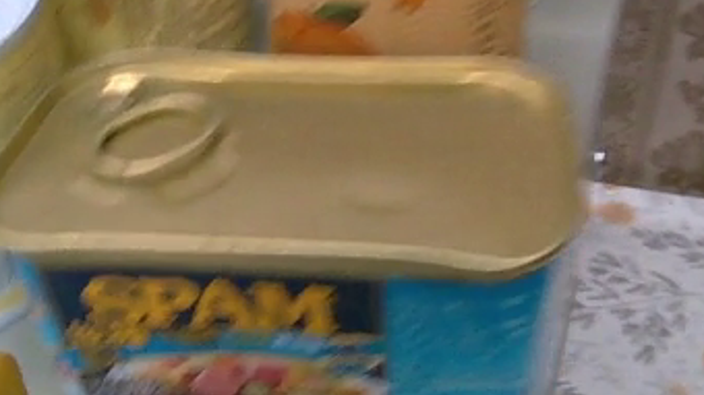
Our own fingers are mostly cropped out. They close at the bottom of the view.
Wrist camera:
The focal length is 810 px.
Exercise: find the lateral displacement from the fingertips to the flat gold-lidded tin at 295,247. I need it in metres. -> left: 0.016 m
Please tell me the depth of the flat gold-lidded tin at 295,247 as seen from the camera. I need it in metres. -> 0.123 m
